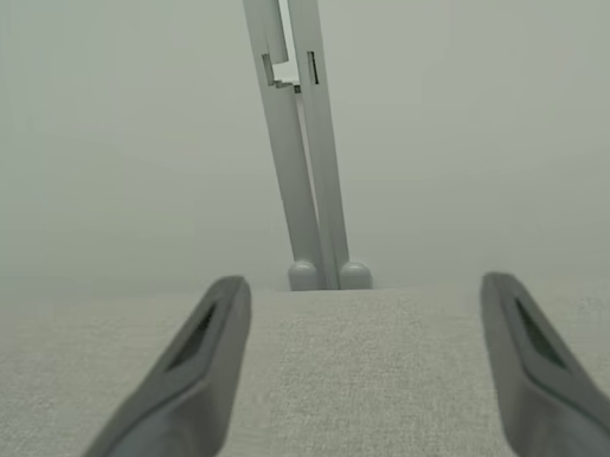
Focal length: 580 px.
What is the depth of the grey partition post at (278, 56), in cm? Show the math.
Physical size ≈ 8.1 cm
Endpoints: (253, 61), (322, 49)
Size in pixels = √((322 - 253)² + (61 - 49)²) = 70 px
Depth = focal length · physical size / size in pixels = 580 · 8.1 / 70 = 67.1 cm
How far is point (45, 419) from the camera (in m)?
0.332
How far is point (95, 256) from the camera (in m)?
0.811
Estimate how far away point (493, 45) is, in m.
0.612
